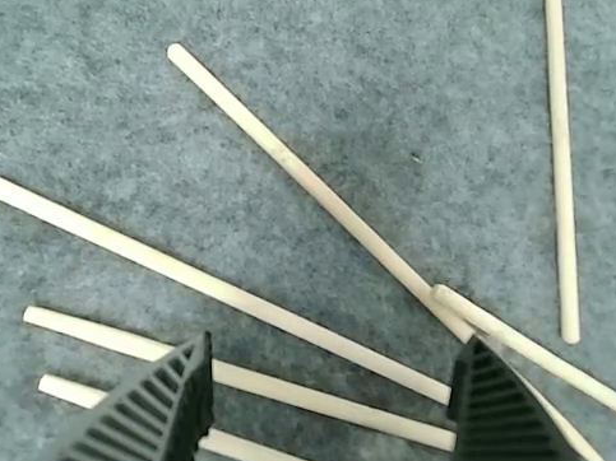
Estimate how far from the lens the spot at (106, 308) is. Report lengths in millimetres. Just the number. -> 146
what depth is the spot at (214, 404) at
Report lengths in millimetres. Just the number. -> 148
Range to the spot at (573, 325) (millimetres)? Just the number. -> 176
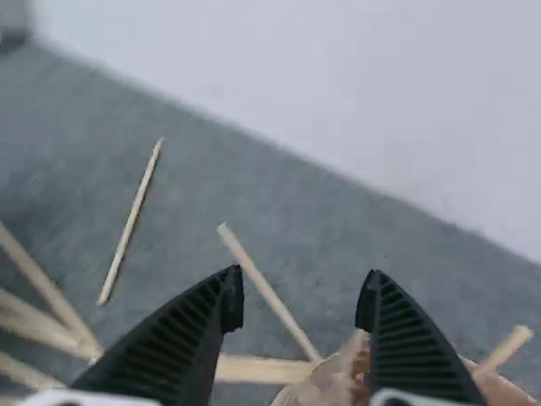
Estimate how far from the lens the spot at (160, 226) is. Report lengths in millimetres. Just the number. -> 381
what depth is the spot at (332, 73) at
Report lengths in millimetres. Just the number. -> 449
Range to the spot at (293, 115) (millimetres)? Just the number. -> 496
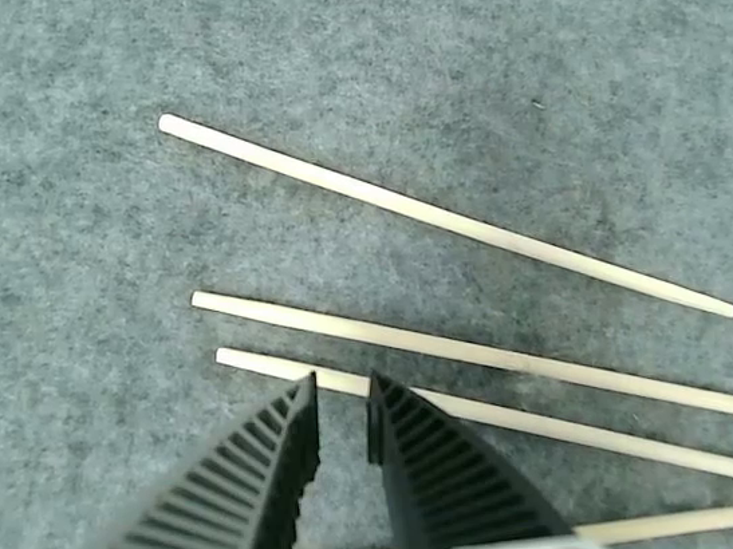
Estimate how far from the lens the spot at (28, 243) is. Report lengths in millimetres. Just the number. -> 171
what depth is the spot at (86, 331) at
Report lengths in millimetres. Just the number. -> 168
Range to the spot at (512, 119) (millimetres)? Just the number. -> 187
